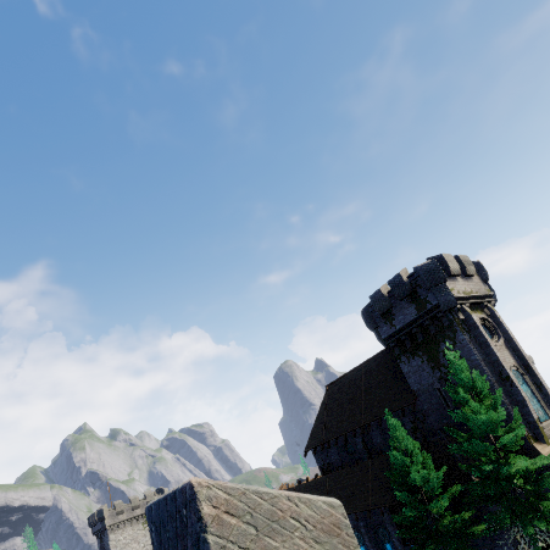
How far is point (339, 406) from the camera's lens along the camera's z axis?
1512 inches

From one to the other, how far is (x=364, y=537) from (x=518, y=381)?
1681 cm

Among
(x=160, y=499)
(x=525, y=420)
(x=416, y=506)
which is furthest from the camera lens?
(x=525, y=420)

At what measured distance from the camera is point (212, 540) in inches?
96.4

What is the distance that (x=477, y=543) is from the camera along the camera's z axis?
23.5 m

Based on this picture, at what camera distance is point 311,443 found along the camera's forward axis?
39.5 meters

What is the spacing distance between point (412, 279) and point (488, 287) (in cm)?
696

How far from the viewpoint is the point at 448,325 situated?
2859 centimetres

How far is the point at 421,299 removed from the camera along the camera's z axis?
29740 millimetres

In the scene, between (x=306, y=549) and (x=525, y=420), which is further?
(x=525, y=420)

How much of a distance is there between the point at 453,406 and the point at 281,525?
29.4 meters

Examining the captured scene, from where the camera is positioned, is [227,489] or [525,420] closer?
[227,489]

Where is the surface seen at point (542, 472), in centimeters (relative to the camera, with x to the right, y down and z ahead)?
(1603, 1213, 2372)

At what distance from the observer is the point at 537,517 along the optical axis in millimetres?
18035

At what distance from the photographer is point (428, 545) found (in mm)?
20957

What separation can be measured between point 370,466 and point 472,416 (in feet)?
47.1

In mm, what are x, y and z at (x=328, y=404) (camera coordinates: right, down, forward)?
(5535, 13913, 40383)

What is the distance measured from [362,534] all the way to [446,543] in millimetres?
11706

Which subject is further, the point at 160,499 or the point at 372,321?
the point at 372,321

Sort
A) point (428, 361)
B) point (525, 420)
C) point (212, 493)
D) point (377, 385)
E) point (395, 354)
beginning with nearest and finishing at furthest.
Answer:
point (212, 493), point (525, 420), point (428, 361), point (395, 354), point (377, 385)

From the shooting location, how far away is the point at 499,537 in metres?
22.5

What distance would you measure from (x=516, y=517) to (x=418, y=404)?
10.5 metres

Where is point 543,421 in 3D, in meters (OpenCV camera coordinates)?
(17.57, 9.88, 26.22)
